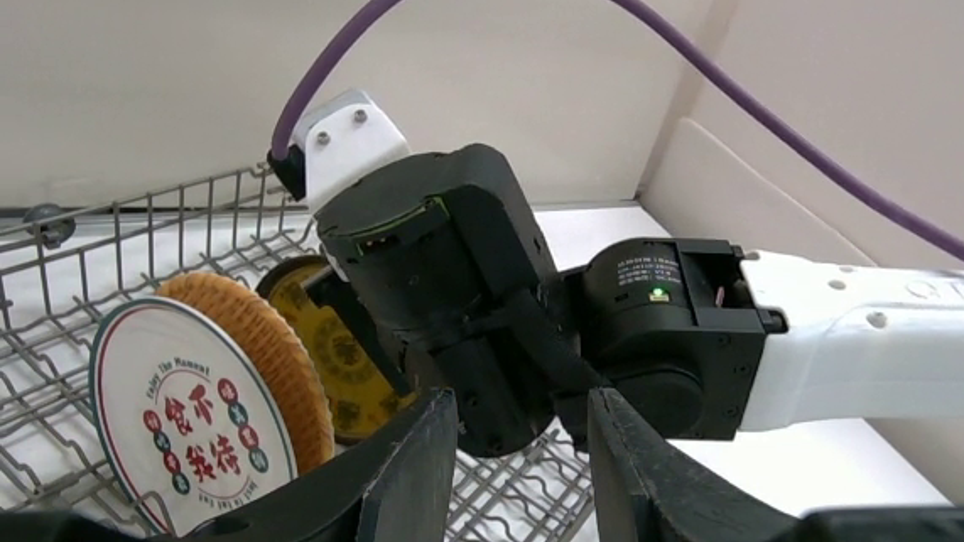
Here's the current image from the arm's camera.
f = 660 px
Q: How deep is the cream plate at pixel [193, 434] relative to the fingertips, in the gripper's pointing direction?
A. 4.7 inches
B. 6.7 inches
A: A. 4.7 inches
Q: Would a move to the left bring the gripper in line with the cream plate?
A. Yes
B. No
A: A. Yes
